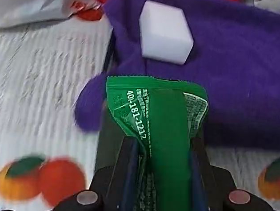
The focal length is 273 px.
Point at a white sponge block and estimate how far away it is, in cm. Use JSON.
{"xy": [166, 31], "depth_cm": 29.5}
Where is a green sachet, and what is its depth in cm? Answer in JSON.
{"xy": [159, 181], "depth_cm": 10.7}
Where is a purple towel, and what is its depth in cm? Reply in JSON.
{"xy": [224, 74], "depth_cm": 32.5}
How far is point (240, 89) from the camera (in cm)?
31.3
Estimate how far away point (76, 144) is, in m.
0.24
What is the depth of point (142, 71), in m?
0.30
